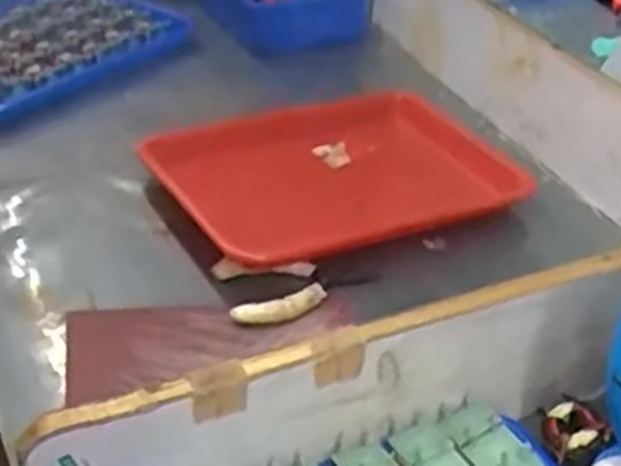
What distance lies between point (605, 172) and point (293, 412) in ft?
1.704

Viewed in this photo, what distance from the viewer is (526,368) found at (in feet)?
2.225

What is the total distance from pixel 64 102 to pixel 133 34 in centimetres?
17.7

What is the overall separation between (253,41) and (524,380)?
691mm

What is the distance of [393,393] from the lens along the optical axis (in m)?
0.615

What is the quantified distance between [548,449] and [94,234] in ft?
1.476

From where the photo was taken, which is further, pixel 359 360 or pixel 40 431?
pixel 359 360

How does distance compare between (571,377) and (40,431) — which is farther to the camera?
(571,377)

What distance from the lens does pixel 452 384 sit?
64.2cm

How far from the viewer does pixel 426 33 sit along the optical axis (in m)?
1.295

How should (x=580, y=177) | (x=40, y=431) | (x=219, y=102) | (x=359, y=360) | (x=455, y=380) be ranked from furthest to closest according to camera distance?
(x=219, y=102) > (x=580, y=177) > (x=455, y=380) > (x=359, y=360) > (x=40, y=431)

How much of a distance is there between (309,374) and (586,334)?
23.3cm

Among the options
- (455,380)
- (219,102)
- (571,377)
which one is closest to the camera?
(455,380)

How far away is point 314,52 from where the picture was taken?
1289mm

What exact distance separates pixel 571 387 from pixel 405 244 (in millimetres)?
227

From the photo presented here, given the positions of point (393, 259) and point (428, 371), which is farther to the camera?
point (393, 259)

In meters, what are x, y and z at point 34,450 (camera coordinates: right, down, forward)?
(-0.146, 0.116, 0.506)

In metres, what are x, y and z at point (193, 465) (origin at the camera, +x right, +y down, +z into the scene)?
(-0.070, 0.139, 0.566)

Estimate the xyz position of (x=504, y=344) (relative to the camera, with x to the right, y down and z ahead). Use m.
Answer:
(0.134, 0.078, 0.646)

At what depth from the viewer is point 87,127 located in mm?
1068

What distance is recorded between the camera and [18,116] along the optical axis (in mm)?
1023

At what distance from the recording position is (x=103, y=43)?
3.811ft

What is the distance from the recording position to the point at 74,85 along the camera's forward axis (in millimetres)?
1068
